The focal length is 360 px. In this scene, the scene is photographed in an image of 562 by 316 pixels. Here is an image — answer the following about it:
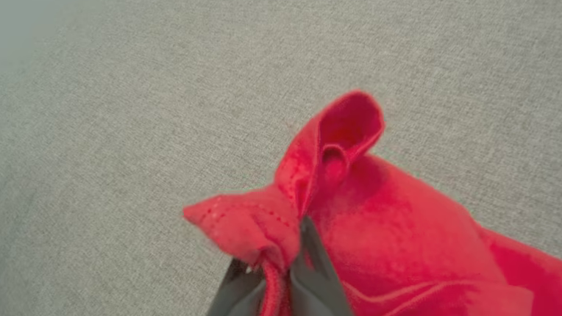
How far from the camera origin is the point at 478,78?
0.197m

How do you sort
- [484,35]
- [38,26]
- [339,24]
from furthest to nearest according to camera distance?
[38,26] > [339,24] > [484,35]

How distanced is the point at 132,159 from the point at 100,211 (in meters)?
0.041

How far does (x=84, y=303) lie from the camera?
0.648ft

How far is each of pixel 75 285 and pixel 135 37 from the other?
0.227 m

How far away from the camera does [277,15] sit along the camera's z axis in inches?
11.30

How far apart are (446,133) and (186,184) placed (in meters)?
0.145

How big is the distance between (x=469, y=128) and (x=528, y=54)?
5.8cm

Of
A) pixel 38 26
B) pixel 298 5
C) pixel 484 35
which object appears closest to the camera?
pixel 484 35

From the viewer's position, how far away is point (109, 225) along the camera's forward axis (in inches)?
8.63

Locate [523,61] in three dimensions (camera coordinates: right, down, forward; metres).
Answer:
(0.126, -0.050, 0.196)

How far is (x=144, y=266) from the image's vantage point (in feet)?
0.637

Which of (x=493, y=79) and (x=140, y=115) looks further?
(x=140, y=115)

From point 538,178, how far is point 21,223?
31.9 centimetres

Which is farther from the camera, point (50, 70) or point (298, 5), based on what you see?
point (50, 70)

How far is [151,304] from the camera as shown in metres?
0.181

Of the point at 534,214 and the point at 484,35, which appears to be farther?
the point at 484,35

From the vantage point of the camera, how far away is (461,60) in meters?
0.208

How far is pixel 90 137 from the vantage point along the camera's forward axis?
272mm

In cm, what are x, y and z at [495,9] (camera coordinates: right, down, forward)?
(12.7, -8.8, 22.7)

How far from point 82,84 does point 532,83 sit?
0.330 m

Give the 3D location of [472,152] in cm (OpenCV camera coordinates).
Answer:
(8.9, -0.2, 17.3)

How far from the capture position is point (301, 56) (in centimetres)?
24.8
